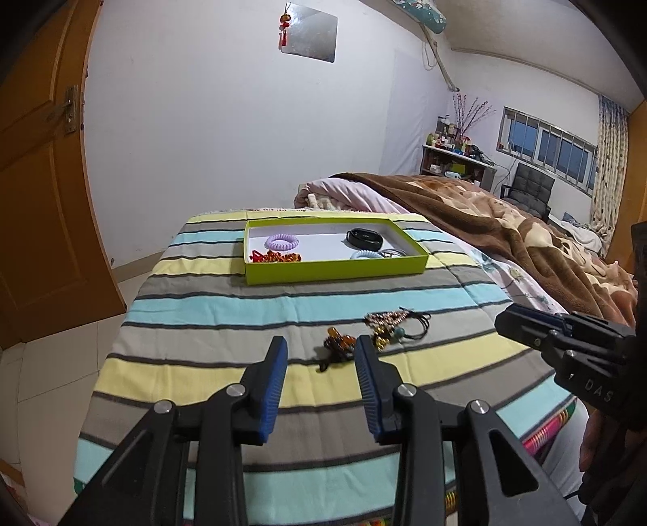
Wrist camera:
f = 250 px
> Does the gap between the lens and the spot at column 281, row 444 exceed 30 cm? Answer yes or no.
No
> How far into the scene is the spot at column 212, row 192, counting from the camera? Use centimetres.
Around 124.1 cm
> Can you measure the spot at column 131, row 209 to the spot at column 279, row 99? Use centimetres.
Around 101.9 cm
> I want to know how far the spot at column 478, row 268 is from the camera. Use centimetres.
Around 42.2 cm
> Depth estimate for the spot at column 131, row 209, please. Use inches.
Around 38.6 in
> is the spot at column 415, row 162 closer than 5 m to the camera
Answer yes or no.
Yes
